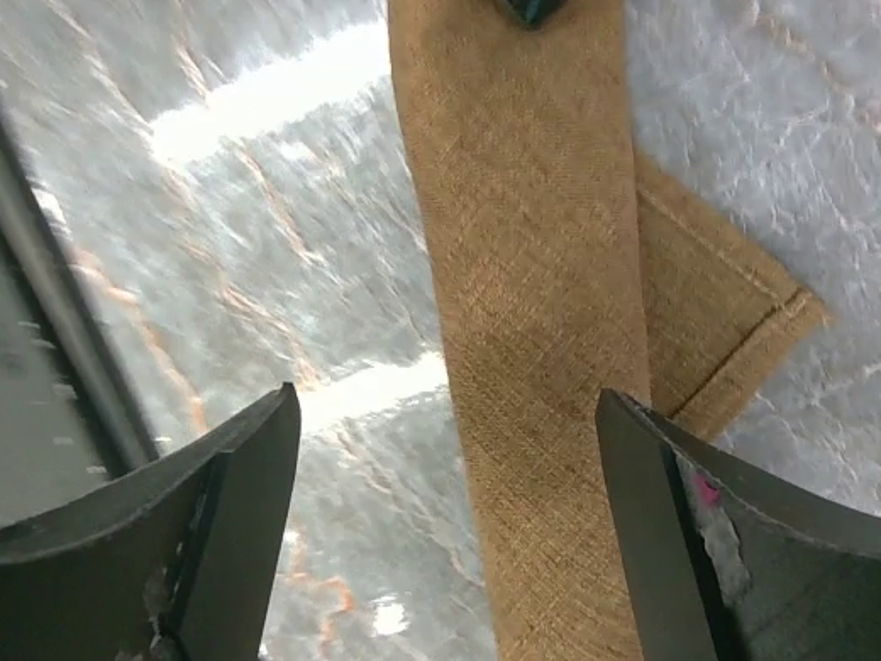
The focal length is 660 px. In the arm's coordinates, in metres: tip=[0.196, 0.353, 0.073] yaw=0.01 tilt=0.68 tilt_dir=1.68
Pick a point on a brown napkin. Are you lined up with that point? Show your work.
Brown napkin: at (529, 172)
Going straight down, the gripper lands at: (458, 365)
Offset right in the picture ≈ 0.019 m
Offset up in the picture ≈ 0.053 m
Picture right, in the arm's axes = (cos(yaw), sin(yaw)) = (cos(0.01), sin(0.01)) = (1.000, 0.010)
Picture up, in the arm's axes = (-sin(yaw), cos(yaw)) = (-0.010, 1.000)
Move = offset right × picture right + offset up × picture up = 0.019 × (1.000, 0.010) + 0.053 × (-0.010, 1.000) = (0.018, 0.053) m
New position = tip + move = (0.196, 0.353) + (0.018, 0.053) = (0.214, 0.406) m
Length of the move = √(0.018² + 0.053²) = 0.056 m
Lined up (within 0.02 m)? 0.056 ≥ 0.02, so no
